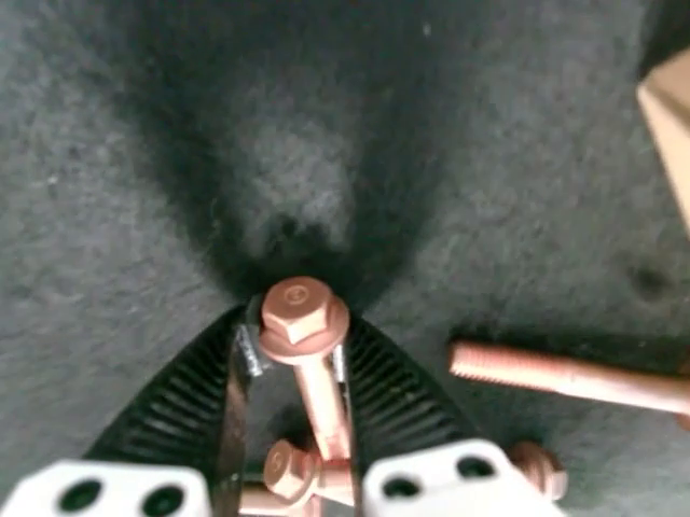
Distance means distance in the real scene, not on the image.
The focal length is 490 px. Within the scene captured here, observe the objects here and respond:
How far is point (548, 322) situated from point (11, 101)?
0.483 feet

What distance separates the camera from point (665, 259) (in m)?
0.11

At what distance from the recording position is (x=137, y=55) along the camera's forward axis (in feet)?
0.36

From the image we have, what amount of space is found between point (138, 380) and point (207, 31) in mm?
124

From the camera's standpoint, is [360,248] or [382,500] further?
[360,248]

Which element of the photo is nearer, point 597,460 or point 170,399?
point 170,399

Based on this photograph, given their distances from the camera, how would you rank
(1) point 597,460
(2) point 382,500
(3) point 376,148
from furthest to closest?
(1) point 597,460, (3) point 376,148, (2) point 382,500

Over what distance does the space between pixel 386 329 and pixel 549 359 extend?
4.4 cm

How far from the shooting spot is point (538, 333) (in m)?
0.13

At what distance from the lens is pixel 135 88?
11.3 cm

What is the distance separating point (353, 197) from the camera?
117mm

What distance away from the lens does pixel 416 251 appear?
0.12m

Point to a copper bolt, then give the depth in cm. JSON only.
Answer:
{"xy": [304, 317], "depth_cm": 10.9}

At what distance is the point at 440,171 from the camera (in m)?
0.11

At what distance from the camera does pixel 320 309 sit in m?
0.11

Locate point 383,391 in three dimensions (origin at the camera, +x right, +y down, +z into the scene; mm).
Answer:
(8, 26, 97)

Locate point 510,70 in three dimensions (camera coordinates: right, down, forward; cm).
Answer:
(3.2, -3.7, 9.4)

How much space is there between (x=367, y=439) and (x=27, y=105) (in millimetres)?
114
